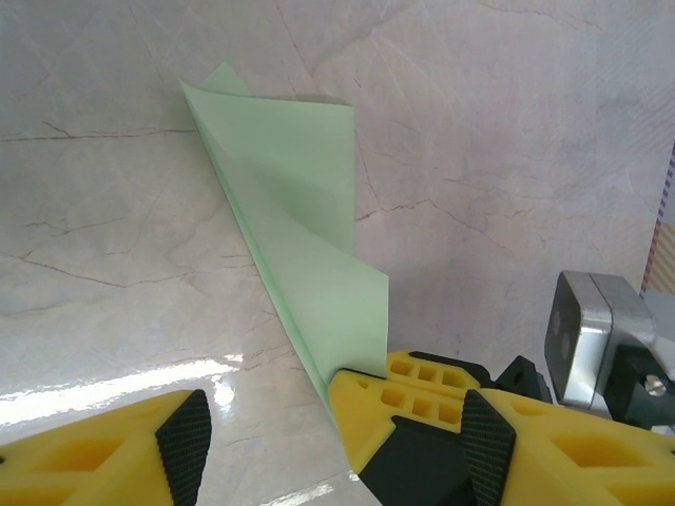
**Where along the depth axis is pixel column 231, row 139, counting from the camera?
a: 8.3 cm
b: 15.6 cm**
b: 15.6 cm

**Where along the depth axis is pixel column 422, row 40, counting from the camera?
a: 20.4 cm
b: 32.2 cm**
a: 20.4 cm

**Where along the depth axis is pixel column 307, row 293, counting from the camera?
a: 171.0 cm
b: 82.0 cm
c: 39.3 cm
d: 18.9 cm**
d: 18.9 cm

